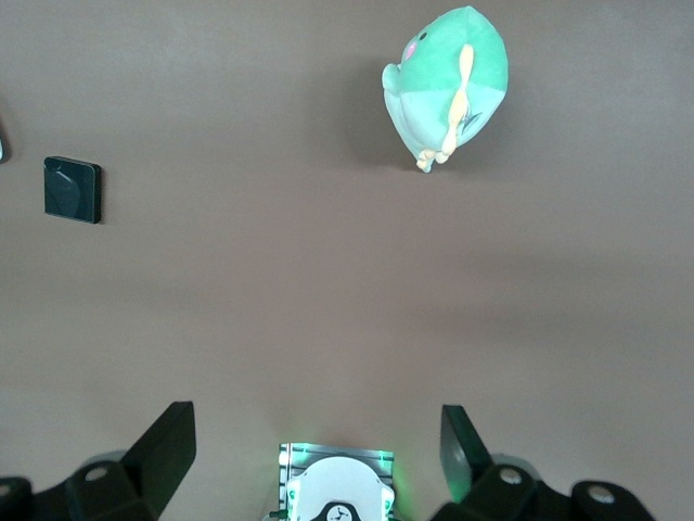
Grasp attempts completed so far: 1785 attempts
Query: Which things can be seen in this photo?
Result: There is a teal plush toy, a small dark square object, a white device with green lights, two black gripper fingers and a plain greyish surface, plus a sliver of something at the left edge.
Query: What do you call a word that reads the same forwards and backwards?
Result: A palindrome
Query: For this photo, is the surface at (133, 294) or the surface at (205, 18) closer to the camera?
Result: surface at (205, 18)
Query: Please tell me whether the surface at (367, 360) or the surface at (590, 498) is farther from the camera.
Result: surface at (367, 360)
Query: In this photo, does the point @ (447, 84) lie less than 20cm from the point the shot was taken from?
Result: no
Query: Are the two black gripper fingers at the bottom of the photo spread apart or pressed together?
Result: They are spread apart.
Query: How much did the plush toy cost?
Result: The photo can't show that.
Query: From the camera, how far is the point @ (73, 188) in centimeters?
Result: 58.7
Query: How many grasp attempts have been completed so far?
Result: 1785 attempts
